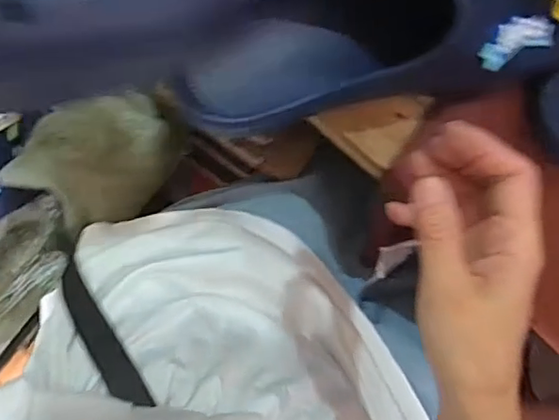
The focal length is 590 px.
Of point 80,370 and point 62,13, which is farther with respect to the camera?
point 80,370

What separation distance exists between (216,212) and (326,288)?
124mm

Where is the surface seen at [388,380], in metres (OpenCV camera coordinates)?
(0.095, 0.153, 0.546)

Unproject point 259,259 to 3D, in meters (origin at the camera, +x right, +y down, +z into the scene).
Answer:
(-0.019, 0.043, 0.512)

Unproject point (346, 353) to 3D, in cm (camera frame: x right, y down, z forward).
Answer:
(5.6, 12.5, 52.4)

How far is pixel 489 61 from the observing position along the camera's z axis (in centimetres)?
38.4

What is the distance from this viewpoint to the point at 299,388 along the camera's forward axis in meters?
0.449

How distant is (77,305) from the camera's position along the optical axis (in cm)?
45.0

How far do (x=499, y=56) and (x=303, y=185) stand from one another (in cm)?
24.0

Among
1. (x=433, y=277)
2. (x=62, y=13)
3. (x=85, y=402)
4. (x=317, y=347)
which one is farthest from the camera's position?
(x=317, y=347)

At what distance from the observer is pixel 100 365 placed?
0.411 metres

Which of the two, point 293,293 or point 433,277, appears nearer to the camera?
point 433,277

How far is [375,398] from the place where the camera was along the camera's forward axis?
52.9cm

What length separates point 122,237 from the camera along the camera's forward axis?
1.734 feet

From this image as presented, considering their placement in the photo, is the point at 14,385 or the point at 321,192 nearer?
the point at 14,385

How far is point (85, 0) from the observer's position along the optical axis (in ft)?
0.770

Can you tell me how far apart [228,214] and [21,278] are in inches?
11.66

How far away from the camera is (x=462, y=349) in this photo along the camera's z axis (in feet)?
0.984

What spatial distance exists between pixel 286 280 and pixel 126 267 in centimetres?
13.7

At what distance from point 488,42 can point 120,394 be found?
33.4 cm

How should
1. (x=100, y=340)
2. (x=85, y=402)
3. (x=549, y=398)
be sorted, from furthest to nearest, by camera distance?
1. (x=549, y=398)
2. (x=100, y=340)
3. (x=85, y=402)

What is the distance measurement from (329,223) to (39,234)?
388 millimetres

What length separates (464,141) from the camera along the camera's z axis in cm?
32.5
